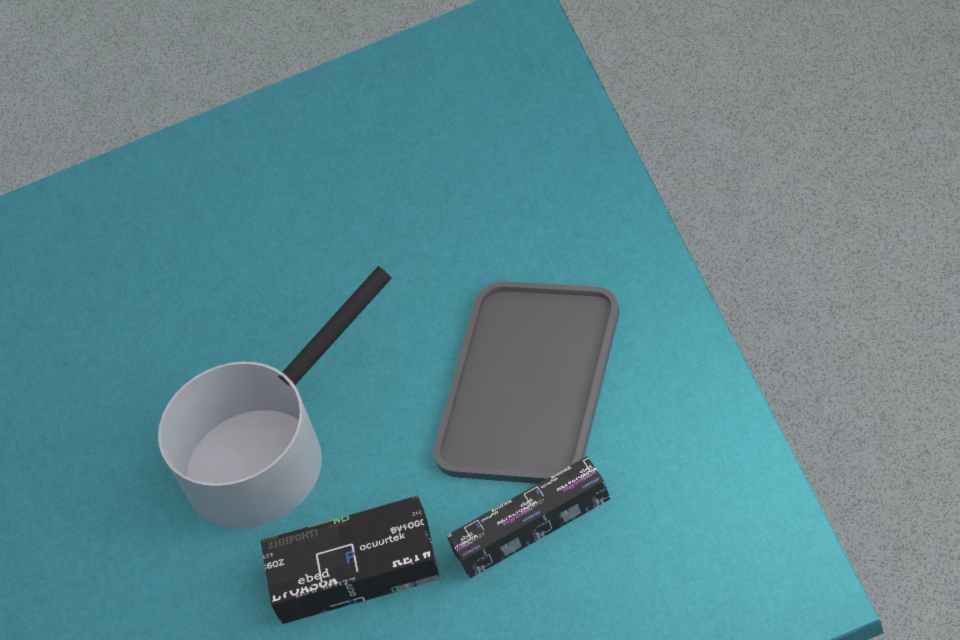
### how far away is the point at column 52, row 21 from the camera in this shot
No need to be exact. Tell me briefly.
4.9 m from the camera.

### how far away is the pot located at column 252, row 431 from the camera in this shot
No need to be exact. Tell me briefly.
3.4 m from the camera.

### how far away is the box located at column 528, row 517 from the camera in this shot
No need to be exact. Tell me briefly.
3.2 m from the camera.

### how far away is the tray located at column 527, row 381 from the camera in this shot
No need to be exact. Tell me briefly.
3.4 m from the camera.

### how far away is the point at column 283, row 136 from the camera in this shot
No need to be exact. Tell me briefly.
3.7 m from the camera.

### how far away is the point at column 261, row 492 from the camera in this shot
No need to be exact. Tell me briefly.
3.3 m from the camera.

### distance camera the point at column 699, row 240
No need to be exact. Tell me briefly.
Maybe 4.4 m.

